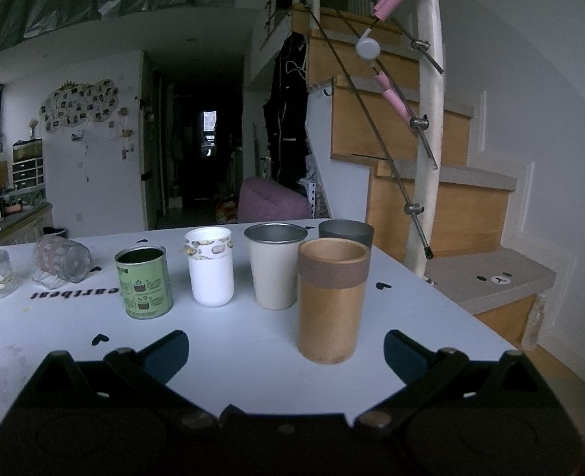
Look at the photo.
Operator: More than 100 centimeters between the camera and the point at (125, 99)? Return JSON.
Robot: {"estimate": true}
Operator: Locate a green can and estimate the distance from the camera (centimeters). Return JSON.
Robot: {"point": [144, 283], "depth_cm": 34}
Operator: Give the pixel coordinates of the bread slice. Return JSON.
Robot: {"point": null}
